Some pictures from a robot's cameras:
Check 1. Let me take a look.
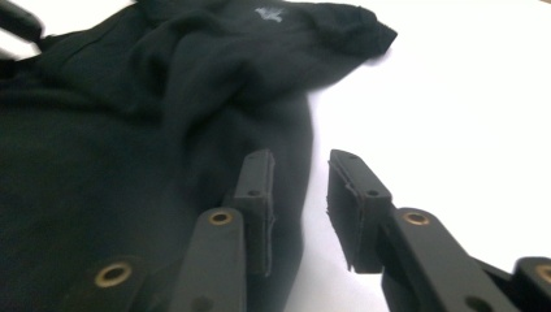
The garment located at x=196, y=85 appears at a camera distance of 17.5 centimeters.
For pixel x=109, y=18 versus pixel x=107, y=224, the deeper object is pixel x=109, y=18.
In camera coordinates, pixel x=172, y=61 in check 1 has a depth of 18.9 centimeters.
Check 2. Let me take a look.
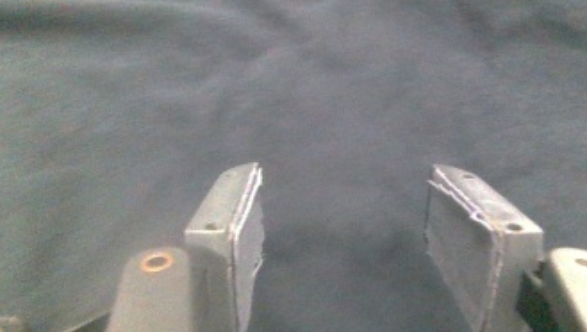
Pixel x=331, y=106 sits 18.6 centimeters from the camera.
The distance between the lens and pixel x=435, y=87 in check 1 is 22.1 centimeters.
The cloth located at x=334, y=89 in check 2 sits 18.9 centimeters from the camera.
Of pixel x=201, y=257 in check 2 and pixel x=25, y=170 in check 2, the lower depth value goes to pixel x=201, y=257 in check 2.
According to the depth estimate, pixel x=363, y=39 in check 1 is 22.4 centimeters from the camera.
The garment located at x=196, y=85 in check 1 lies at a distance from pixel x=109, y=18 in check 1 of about 13.0 centimeters.
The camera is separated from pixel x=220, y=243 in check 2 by 7.2 centimeters.
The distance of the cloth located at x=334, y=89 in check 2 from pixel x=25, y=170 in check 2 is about 14.5 centimeters.
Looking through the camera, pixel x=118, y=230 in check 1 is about 15.3 centimeters away.
